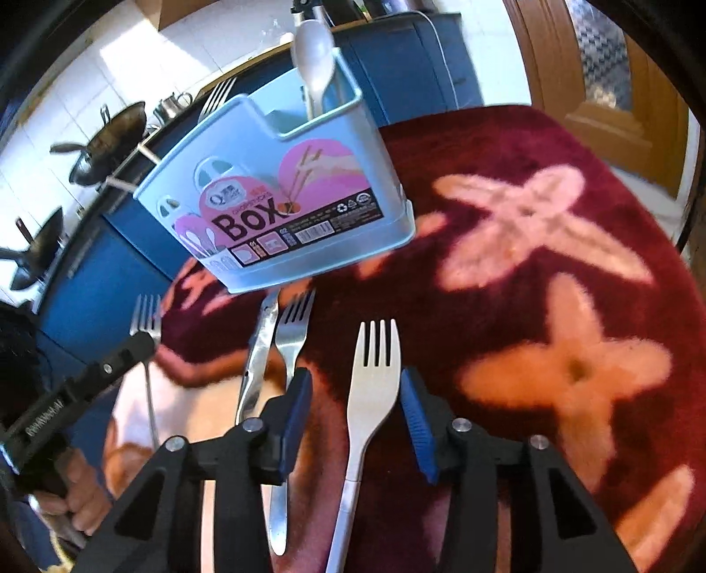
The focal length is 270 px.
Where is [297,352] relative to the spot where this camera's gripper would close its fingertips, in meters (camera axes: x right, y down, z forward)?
(-0.034, -0.009, 0.026)

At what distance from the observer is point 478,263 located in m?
0.144

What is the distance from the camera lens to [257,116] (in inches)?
4.35

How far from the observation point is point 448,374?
0.375 ft

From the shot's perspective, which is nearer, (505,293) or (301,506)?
(301,506)

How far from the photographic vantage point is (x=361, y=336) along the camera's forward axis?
0.143m

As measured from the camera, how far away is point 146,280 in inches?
21.14

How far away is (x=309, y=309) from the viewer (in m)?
0.171

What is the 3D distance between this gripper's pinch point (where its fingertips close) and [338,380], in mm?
12

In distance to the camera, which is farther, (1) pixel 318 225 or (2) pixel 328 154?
(1) pixel 318 225

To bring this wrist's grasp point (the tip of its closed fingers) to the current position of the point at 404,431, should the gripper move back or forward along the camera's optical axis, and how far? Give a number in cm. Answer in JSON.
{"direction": "back", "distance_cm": 2.1}

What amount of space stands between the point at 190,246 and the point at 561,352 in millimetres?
264

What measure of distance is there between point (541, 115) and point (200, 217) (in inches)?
15.83

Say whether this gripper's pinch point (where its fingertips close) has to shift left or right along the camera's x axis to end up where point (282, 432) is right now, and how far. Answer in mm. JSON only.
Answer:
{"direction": "left", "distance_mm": 24}

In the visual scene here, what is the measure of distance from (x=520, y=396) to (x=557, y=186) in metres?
0.168

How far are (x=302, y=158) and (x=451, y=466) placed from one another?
158mm

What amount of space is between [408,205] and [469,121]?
0.665 ft

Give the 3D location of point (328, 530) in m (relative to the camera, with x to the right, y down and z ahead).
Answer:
(-0.012, 0.103, 0.092)

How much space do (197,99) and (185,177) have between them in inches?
20.91

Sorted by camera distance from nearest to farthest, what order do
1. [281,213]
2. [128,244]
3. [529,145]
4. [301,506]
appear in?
[301,506] < [281,213] < [529,145] < [128,244]

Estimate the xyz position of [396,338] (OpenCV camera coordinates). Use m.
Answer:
(0.021, 0.016, 0.135)

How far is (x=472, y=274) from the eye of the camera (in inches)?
5.56

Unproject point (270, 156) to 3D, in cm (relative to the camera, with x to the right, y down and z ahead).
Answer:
(-4.7, -8.5, 13.1)

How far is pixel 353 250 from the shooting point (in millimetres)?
189

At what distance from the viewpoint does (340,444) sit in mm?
116

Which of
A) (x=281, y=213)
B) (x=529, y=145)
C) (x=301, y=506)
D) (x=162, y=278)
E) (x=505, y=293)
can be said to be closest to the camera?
(x=301, y=506)

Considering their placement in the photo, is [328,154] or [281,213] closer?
[328,154]
